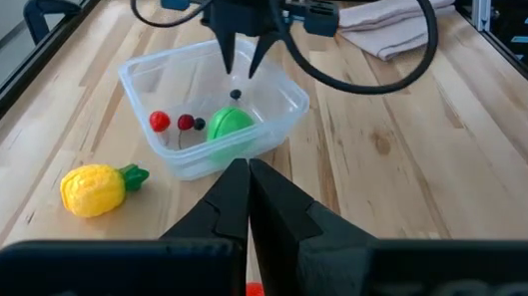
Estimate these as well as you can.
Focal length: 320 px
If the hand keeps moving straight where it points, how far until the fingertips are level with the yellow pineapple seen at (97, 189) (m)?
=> About 0.154 m.
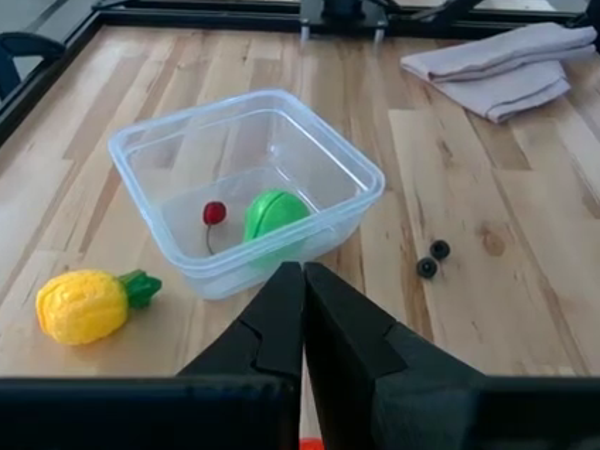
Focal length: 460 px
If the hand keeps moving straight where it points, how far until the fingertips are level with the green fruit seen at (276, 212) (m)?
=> About 0.222 m.
